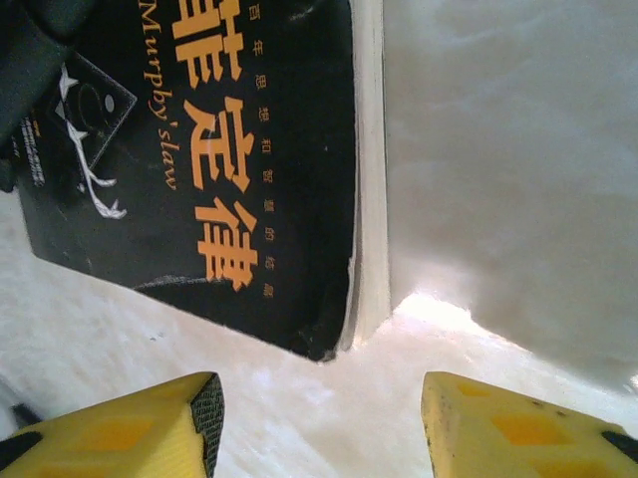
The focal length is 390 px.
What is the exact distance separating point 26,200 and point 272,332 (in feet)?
0.56

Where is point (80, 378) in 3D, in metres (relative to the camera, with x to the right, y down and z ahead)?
(-0.174, 0.099, 0.283)

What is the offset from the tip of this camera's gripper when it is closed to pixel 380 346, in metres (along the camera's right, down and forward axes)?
(0.019, -0.002, 0.033)

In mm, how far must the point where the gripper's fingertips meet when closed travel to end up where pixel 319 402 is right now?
63

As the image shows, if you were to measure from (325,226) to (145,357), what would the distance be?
16.5 cm

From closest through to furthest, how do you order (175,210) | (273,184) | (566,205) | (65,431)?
(65,431), (566,205), (273,184), (175,210)

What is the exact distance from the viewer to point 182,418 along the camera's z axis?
71 millimetres

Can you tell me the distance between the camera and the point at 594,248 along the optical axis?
0.09 metres

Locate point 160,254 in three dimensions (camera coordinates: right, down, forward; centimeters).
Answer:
(-5.9, 0.4, 14.5)

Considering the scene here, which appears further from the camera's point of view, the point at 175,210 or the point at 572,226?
the point at 175,210

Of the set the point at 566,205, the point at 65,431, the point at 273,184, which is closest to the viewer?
the point at 65,431

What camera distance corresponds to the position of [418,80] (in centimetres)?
9.6

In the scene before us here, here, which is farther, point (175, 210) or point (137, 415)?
point (175, 210)

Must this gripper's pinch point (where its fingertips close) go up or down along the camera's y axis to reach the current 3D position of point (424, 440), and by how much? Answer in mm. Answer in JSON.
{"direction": "down", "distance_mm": 30}

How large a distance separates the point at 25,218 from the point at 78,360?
0.384ft

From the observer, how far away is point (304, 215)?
106 mm

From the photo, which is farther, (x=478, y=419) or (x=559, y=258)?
(x=559, y=258)

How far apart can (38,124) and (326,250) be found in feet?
0.51

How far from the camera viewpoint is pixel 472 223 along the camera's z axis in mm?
99

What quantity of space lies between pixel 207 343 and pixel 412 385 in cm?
9.7

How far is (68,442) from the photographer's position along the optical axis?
0.204ft

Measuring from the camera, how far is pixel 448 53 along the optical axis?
0.09 metres

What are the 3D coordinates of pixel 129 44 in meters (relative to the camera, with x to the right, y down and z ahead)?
(-0.062, -0.065, 0.126)

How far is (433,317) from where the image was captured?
0.11 meters

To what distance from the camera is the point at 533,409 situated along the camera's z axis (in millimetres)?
71

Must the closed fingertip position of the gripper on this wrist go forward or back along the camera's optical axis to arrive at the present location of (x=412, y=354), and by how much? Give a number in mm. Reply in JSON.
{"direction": "forward", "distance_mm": 28}

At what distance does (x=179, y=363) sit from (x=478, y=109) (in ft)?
0.59
